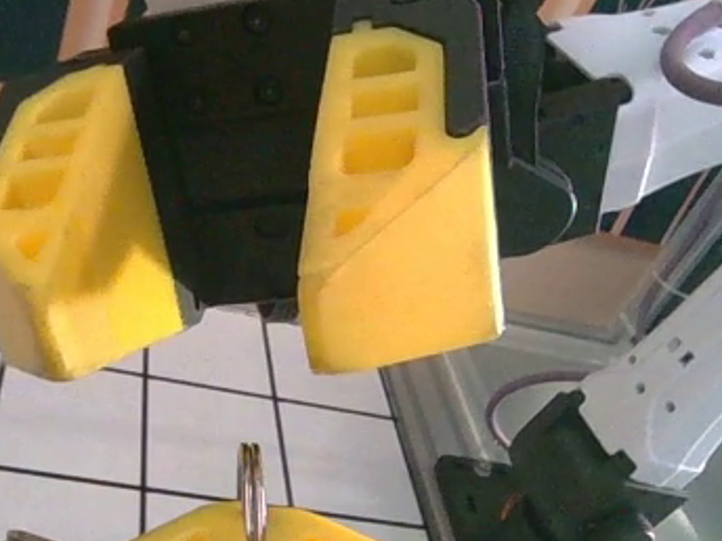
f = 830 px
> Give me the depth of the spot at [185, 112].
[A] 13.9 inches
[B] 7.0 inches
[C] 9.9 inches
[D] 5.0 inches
B
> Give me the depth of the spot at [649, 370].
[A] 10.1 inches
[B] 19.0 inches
B
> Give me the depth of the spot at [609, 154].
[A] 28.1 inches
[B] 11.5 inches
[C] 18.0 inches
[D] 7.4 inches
B
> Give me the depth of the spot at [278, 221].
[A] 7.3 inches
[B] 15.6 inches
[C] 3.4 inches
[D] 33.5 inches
A
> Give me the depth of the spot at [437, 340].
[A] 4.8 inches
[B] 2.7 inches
A
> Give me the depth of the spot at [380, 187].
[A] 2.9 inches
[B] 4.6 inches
B
